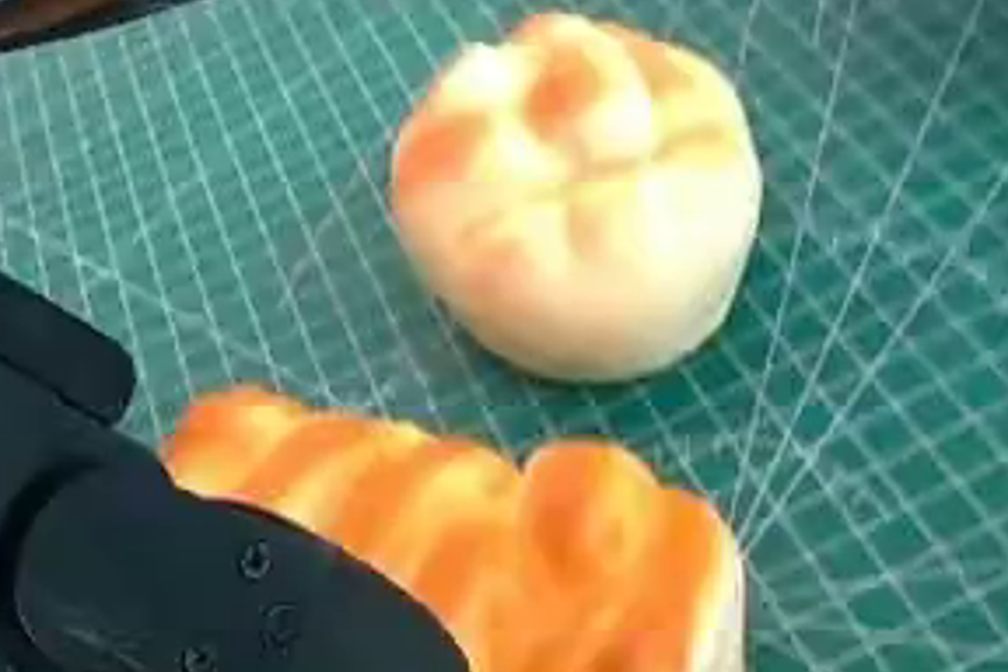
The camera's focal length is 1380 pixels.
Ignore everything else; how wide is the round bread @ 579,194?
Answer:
7.3 cm
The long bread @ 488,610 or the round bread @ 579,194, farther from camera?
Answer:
the round bread
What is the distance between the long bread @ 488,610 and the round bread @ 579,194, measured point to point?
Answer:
8.9 cm
